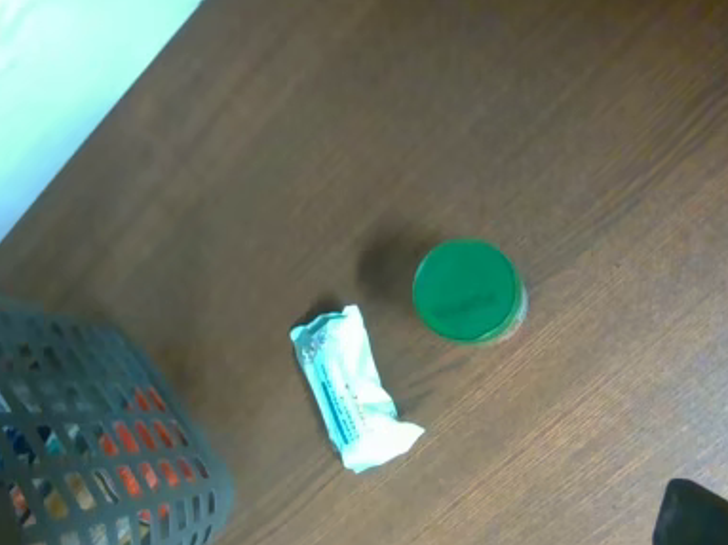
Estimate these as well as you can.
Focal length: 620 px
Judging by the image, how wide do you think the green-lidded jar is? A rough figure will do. 7 centimeters
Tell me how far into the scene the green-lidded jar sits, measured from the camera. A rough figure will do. 39 centimeters
